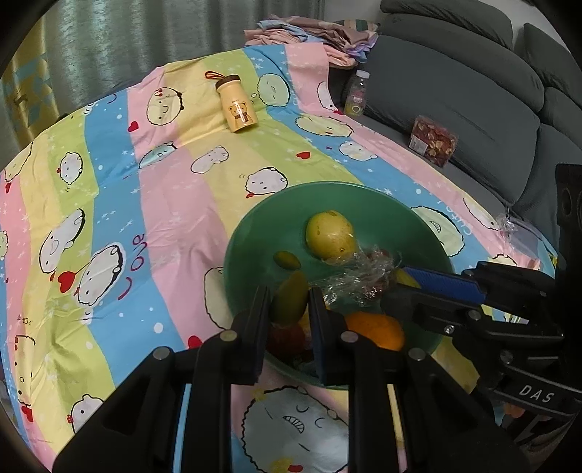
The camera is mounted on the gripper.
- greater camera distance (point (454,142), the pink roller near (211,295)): no pink roller in view
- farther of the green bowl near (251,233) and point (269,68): point (269,68)
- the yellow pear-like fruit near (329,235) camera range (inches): 8.9
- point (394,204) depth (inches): 8.7
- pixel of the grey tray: not in the image
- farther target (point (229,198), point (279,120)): point (279,120)
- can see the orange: yep
